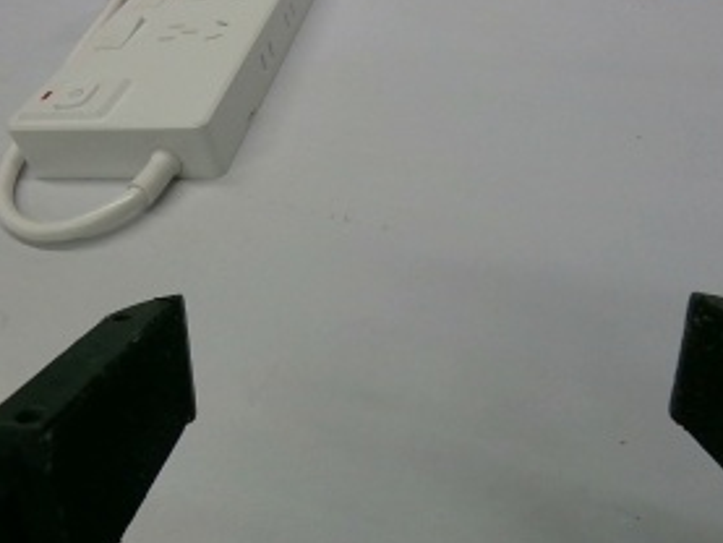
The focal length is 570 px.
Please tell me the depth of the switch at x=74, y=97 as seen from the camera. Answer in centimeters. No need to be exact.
23 cm.

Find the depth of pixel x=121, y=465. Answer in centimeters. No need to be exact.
7 cm.

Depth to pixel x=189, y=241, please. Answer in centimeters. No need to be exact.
20 cm.

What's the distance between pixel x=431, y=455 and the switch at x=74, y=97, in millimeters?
199 mm.

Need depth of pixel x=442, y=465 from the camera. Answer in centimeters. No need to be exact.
13 cm.

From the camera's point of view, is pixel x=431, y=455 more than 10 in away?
No.

